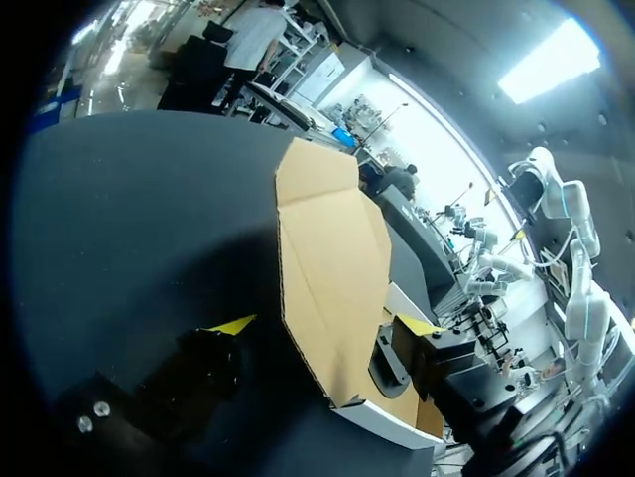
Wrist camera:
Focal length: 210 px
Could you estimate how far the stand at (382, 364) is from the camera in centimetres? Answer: 21cm
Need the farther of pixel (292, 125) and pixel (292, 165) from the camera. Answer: Pixel (292, 125)
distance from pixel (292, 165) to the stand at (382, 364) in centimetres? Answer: 23cm
